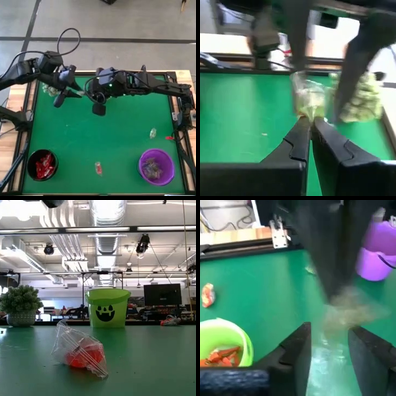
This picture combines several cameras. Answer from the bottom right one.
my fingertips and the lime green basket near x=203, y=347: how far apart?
The fingertips are 387 millimetres from the lime green basket near x=203, y=347.
